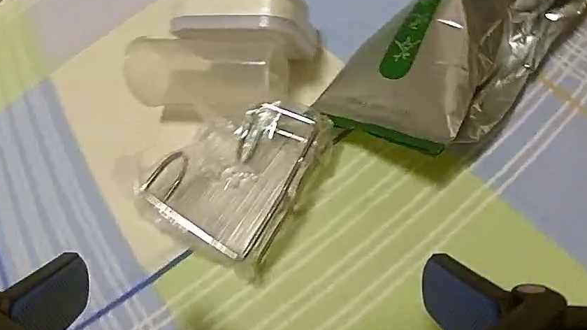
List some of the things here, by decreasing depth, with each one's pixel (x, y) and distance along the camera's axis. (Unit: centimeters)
translucent plastic cup: [161, 71], 25.0 cm
clear plastic-wrapped metal item: [227, 194], 22.4 cm

